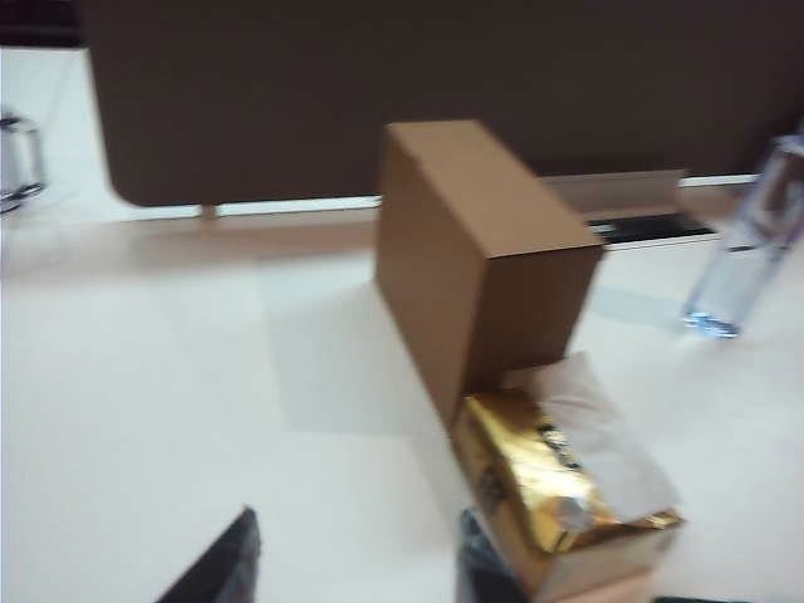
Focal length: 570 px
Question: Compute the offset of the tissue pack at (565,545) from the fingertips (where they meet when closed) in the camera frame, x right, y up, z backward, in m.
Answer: 0.098, -0.103, -0.238

